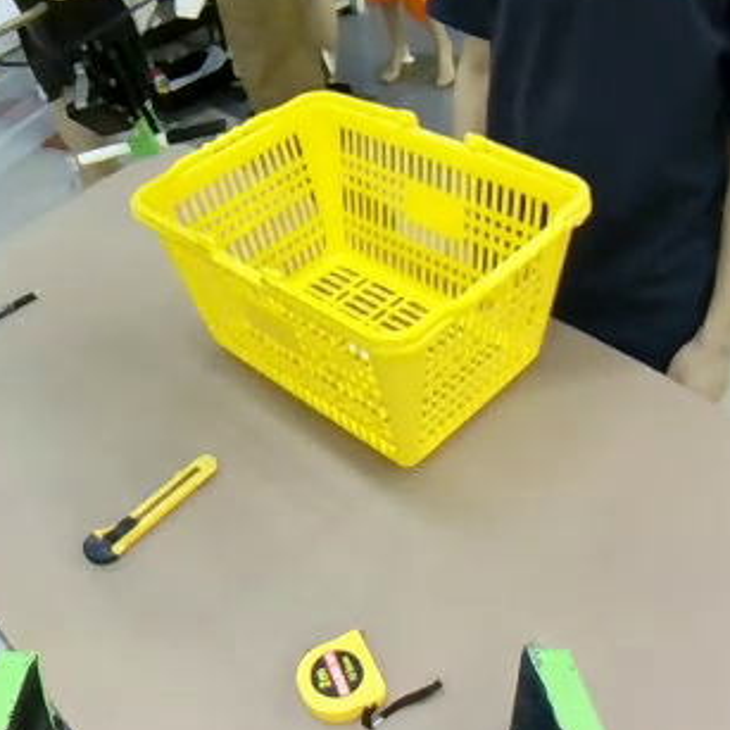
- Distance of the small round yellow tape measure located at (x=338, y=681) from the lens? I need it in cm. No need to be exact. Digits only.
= 60
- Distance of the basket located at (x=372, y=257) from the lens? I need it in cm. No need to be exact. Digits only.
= 93
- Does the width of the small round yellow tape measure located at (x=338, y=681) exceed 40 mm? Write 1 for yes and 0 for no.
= 1
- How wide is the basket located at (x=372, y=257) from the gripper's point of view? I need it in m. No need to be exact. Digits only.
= 0.37
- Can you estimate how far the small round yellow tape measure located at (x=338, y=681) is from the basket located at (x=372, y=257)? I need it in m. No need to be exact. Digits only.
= 0.49
